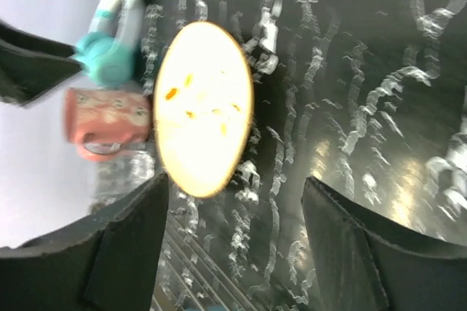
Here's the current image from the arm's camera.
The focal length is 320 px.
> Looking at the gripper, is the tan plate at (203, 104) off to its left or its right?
left
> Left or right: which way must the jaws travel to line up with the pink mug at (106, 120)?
left
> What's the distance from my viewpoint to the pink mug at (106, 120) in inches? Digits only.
19.1
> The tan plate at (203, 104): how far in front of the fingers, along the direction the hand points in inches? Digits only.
8.1
